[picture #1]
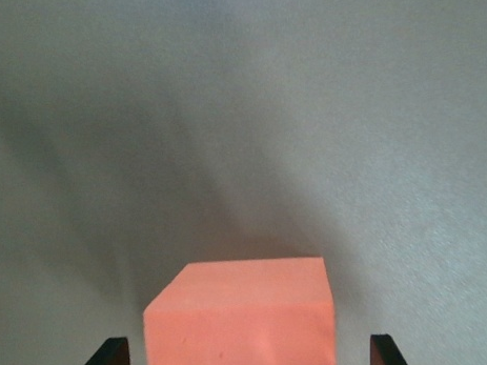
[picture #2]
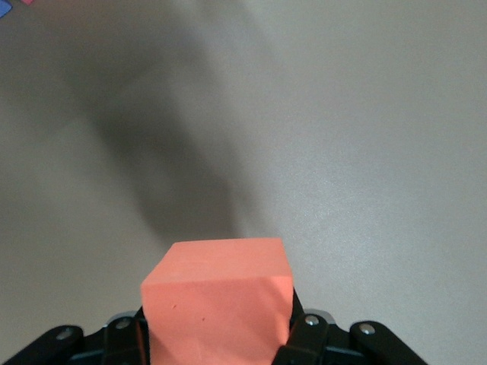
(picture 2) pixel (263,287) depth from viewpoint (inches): 4.6
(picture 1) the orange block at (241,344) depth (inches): 5.0
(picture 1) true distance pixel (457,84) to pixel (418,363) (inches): 5.0
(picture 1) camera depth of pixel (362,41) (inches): 6.8
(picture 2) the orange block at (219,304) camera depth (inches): 4.6
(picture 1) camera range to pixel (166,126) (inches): 7.3
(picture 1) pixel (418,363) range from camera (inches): 7.0
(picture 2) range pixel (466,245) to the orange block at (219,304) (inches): 9.7
